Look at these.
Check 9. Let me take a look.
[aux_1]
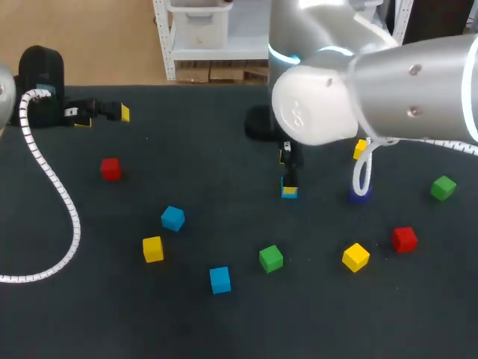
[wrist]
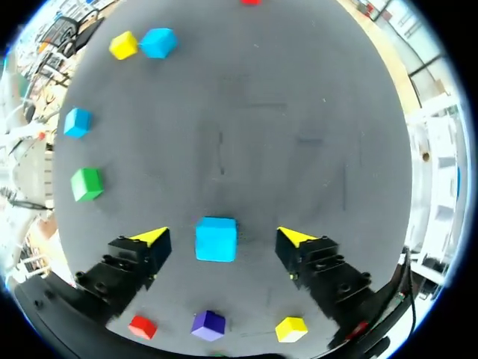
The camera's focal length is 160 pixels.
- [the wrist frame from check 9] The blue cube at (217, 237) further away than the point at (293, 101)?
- No.
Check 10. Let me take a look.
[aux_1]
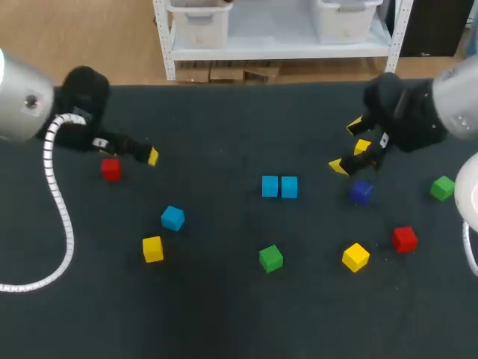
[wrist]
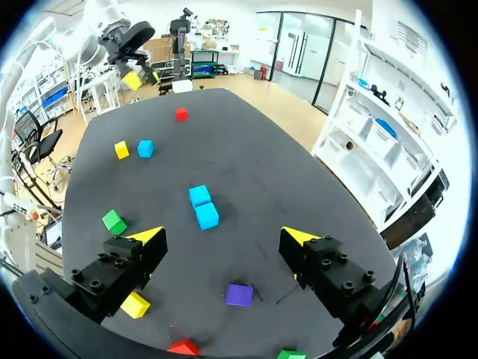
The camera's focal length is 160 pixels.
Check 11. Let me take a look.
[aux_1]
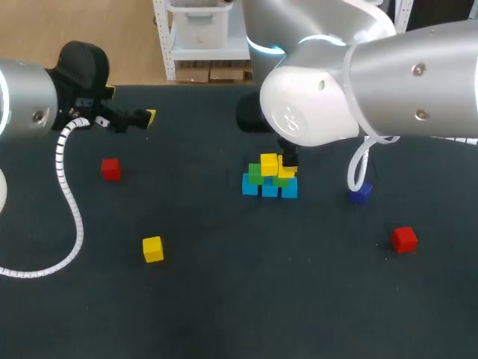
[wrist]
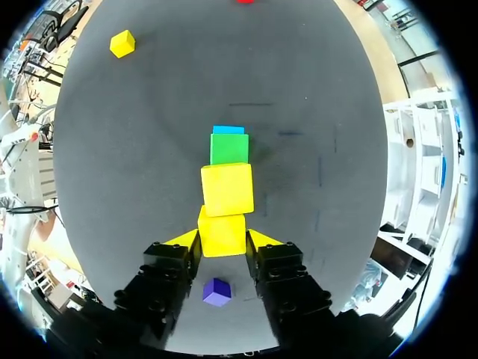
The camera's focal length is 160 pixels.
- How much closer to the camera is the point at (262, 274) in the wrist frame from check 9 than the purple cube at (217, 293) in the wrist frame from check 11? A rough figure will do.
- 3 cm.
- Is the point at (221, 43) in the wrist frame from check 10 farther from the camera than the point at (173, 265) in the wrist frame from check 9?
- Yes.
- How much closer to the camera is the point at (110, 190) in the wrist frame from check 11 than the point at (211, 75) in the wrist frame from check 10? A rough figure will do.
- 326 cm.
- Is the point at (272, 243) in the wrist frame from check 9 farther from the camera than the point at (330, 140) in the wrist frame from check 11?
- No.
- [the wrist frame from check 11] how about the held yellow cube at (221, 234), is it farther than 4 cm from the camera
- Yes.
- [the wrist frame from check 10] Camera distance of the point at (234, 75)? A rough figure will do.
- Approx. 370 cm.
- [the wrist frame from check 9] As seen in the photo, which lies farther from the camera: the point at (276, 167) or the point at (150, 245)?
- The point at (276, 167).
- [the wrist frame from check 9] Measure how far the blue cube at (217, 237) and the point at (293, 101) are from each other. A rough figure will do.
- Approx. 15 cm.
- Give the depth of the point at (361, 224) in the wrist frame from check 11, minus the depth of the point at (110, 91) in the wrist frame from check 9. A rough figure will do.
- 5 cm.
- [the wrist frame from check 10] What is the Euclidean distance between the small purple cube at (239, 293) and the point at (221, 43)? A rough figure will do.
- Approx. 493 cm.
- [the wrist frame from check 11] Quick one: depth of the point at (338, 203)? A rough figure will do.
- Approx. 19 cm.
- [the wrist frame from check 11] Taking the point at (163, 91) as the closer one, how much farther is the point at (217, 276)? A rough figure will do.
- Approx. 3 cm.
